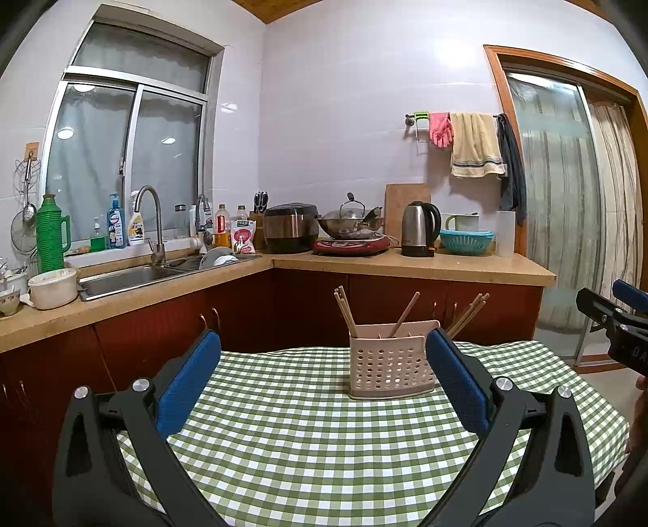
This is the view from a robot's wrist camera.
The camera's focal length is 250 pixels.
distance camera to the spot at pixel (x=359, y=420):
15.1 inches
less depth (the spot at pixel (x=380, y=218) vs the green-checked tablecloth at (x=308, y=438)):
the green-checked tablecloth at (x=308, y=438)
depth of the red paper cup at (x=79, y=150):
not in view
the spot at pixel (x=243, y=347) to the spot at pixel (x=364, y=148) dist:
49.0 inches
